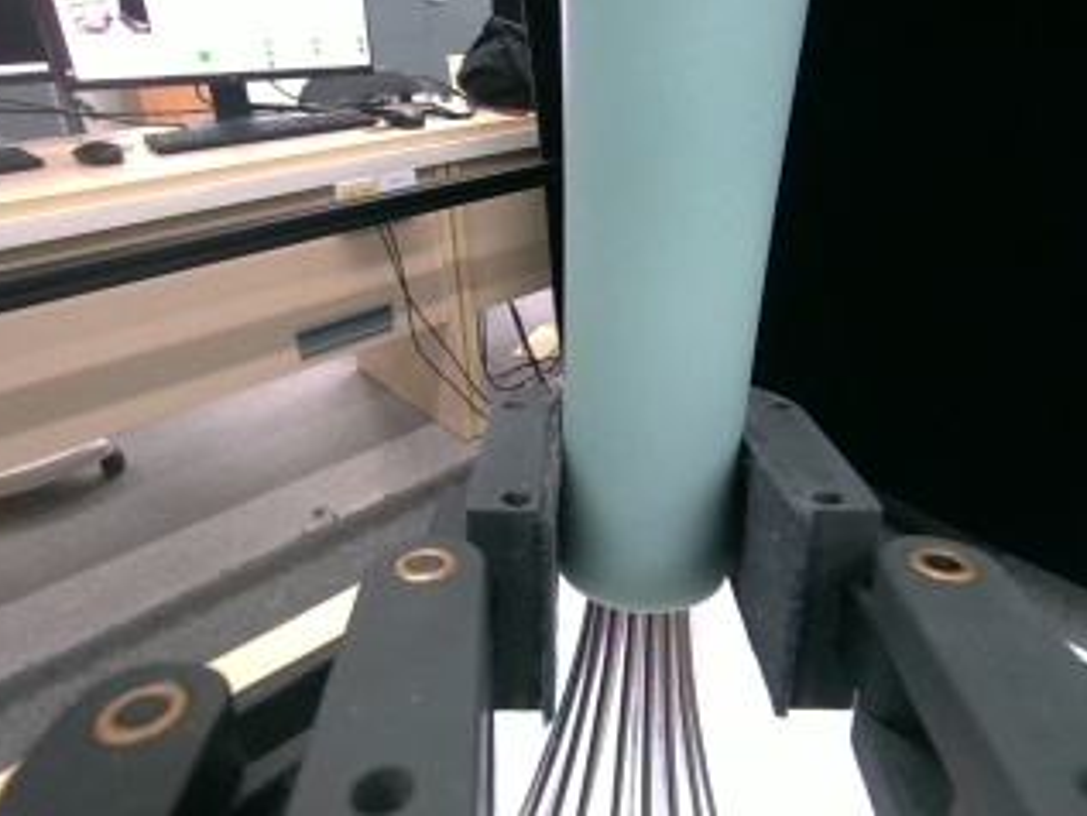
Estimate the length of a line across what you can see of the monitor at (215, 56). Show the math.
True size ≈ 58.6 cm
Endpoints: (53, 56), (372, 56)
Size in the image = 372 - 53 = 319 px
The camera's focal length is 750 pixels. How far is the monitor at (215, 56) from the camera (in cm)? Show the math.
Distance = focal length * true size / size in the image = 750 * 58.6 / 319 = 137.8 cm
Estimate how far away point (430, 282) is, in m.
1.559
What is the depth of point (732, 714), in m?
0.413
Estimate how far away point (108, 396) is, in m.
1.257
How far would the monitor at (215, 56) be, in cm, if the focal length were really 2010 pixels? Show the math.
Distance = focal length * true size / size in the image = 2010 * 58.6 / 319 = 369.2 cm
